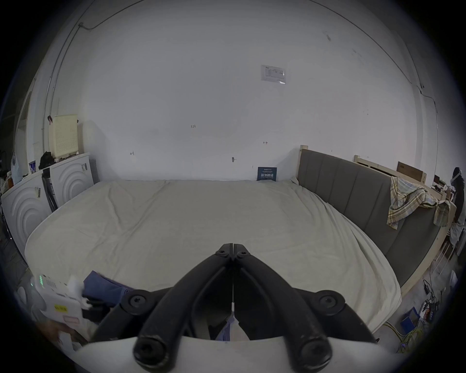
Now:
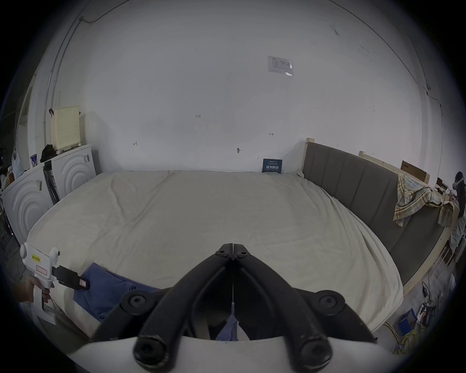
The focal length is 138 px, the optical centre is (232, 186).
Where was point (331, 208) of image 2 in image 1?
[325, 214]
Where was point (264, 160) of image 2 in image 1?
[259, 168]
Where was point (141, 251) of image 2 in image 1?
[138, 259]
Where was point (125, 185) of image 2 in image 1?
[122, 194]
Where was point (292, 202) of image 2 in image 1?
[286, 209]
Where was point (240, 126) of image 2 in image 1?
[234, 136]
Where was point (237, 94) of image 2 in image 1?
[231, 104]
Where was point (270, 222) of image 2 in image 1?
[264, 230]
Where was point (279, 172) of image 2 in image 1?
[274, 179]
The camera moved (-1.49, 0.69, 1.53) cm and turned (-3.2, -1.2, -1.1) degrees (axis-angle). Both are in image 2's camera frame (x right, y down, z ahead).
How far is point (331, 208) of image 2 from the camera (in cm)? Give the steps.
Match in image 1: (325, 214)
Lens distortion: too large to triangulate
Depth ≈ 58.2 cm
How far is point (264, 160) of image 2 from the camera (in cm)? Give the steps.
Match in image 1: (259, 168)
Lens distortion: small
Without the rotation = (259, 168) rotated by (3.2, 1.2, 1.1) degrees = (263, 161)
Parallax in x = 263 - 264 = -1 px, too small to triangulate
Depth ≈ 117.4 cm
